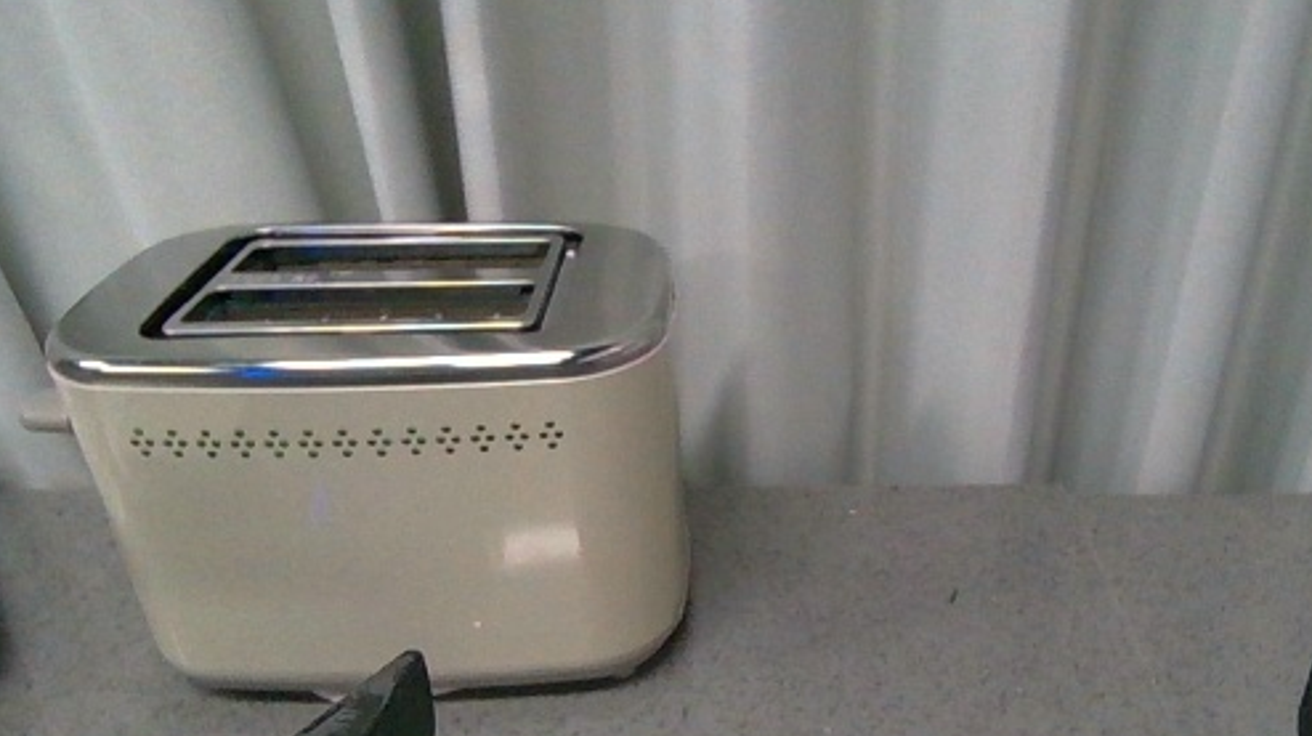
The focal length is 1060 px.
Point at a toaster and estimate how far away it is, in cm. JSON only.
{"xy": [386, 460], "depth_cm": 41.9}
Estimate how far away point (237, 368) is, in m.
0.396
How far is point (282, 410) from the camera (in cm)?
40.4
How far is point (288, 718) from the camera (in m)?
0.490
